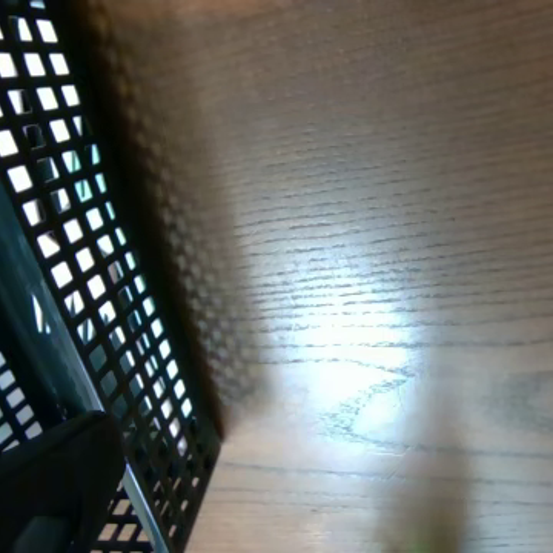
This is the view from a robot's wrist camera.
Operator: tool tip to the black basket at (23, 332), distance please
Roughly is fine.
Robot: Approx. 0.26 meters
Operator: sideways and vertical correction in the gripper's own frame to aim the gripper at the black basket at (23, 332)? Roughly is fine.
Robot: Left by 0.19 meters / down by 0.08 meters
